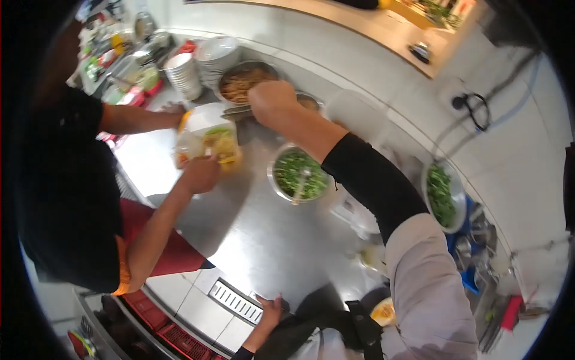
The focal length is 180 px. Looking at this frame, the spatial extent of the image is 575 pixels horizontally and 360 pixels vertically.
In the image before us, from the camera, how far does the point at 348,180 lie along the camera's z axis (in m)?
0.263

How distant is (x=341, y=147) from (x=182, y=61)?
600 mm

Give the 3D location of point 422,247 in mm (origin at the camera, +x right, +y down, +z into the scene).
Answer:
(147, 68, 170)

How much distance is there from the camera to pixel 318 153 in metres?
0.251

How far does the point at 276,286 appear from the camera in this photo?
0.473m

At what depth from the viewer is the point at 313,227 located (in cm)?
53.4

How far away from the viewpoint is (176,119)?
518 millimetres

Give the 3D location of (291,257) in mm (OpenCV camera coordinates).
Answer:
(-17, 195, 498)

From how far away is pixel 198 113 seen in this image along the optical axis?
1.760 ft

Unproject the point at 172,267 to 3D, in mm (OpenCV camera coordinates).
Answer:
(-502, 316, 562)

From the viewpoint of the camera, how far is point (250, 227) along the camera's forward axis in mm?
509

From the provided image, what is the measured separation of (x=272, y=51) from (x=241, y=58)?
0.398 feet

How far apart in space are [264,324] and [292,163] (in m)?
0.465

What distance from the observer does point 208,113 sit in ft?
1.761

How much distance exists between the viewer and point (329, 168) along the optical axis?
265mm

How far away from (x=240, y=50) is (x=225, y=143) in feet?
1.135
